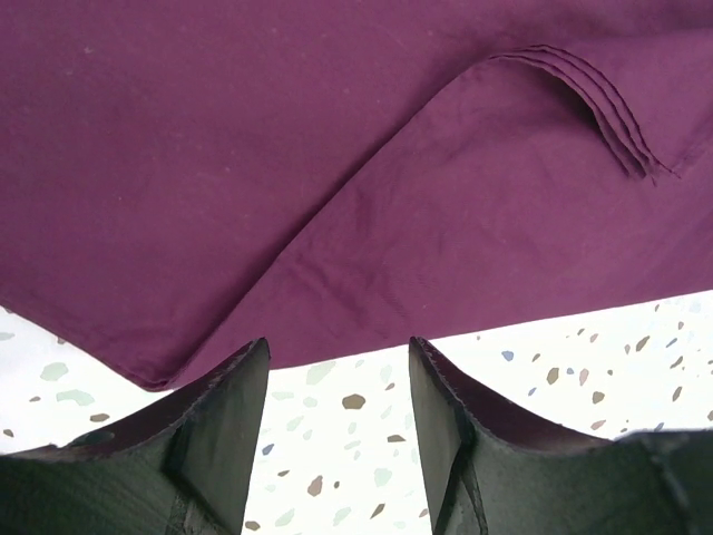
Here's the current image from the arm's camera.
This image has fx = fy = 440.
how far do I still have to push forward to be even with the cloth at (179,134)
12.3 centimeters.
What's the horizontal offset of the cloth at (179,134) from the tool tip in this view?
8.6 centimeters to the left.
